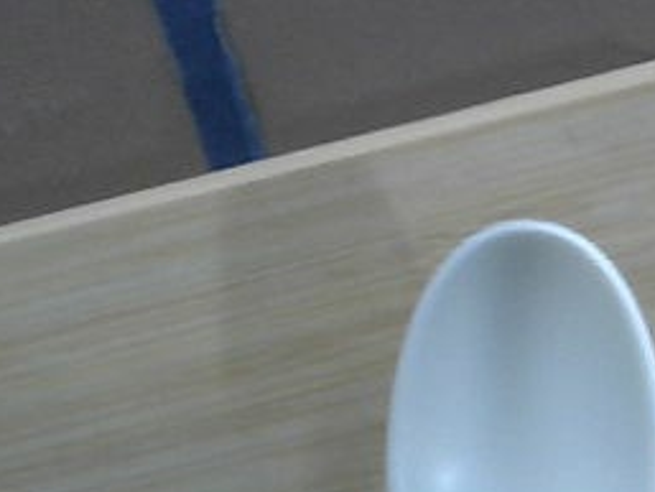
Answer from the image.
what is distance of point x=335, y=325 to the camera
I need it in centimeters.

approximately 18.0 cm

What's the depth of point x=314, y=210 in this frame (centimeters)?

approximately 17.8 cm

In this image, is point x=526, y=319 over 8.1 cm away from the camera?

yep

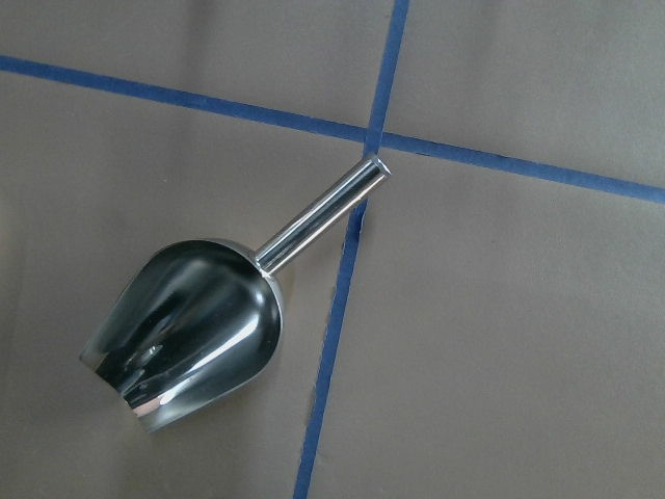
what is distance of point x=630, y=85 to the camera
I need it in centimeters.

approximately 32.4 cm

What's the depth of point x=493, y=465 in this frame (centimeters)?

approximately 34.3 cm

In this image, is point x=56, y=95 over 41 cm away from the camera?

nope

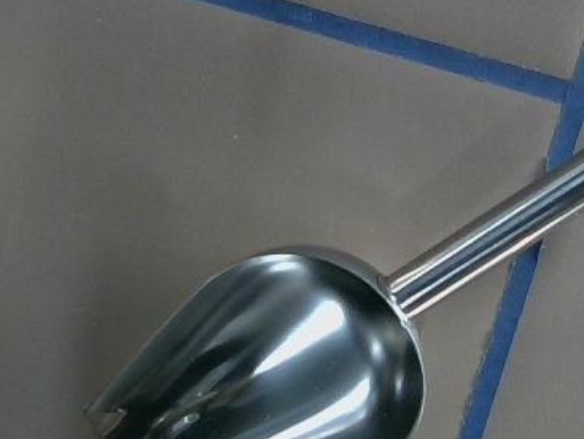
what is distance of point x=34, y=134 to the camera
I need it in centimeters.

approximately 32.2 cm

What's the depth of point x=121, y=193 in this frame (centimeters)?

approximately 32.2 cm

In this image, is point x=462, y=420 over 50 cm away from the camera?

nope

